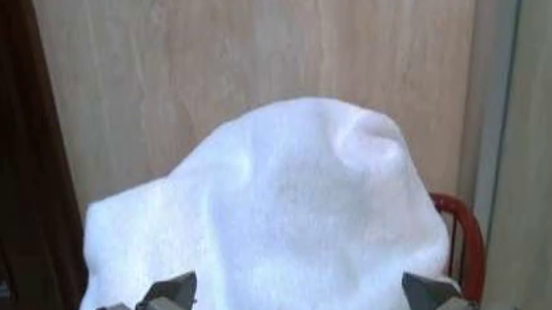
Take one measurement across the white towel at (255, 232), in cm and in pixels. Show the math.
Physical span ≈ 29.0 cm
Edges: (90, 268), (428, 196)
Span in the image = √((428 − 90)² + (268 − 196)²) = 346 px
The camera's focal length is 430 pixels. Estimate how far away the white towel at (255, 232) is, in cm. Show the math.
Depth = focal length × physical span ÷ span in the image = 430 × 29.0 ÷ 346 = 36.0 cm
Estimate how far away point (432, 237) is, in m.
0.364
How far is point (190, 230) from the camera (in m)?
0.355
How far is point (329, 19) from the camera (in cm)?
49.6
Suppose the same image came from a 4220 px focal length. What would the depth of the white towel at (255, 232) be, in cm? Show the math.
Depth = focal length × physical span ÷ span in the image = 4220 × 29.0 ÷ 346 = 353.7 cm
